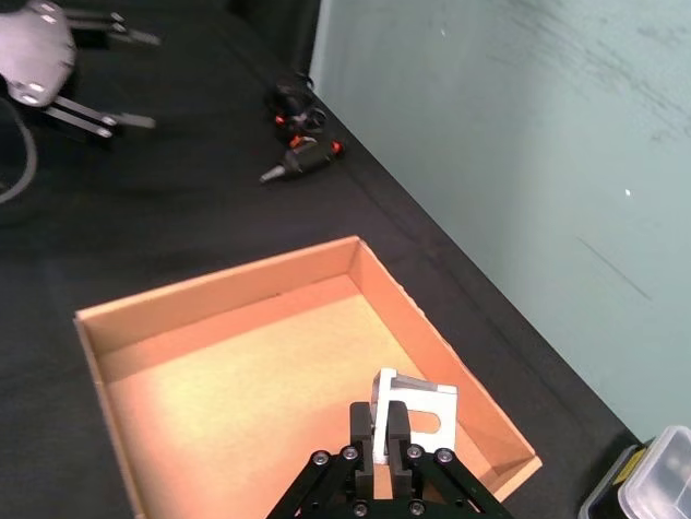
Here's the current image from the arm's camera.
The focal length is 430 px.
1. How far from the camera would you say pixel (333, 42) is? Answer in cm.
Around 99.0 cm.
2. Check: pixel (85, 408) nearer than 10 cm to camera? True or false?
False.
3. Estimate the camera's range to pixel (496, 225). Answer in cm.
Around 72.1 cm.
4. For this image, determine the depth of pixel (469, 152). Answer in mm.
Around 733 mm.
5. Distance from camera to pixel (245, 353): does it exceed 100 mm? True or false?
True.
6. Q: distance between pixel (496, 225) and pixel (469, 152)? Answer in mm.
Around 133 mm.
